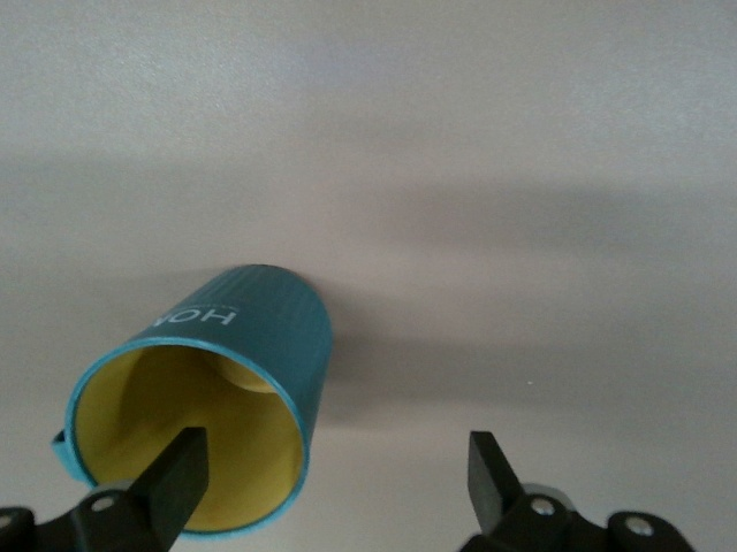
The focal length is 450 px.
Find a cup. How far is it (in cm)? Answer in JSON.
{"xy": [232, 376], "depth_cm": 24.7}
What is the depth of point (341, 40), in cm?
19.6
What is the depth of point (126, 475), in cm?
16.7
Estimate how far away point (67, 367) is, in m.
0.249
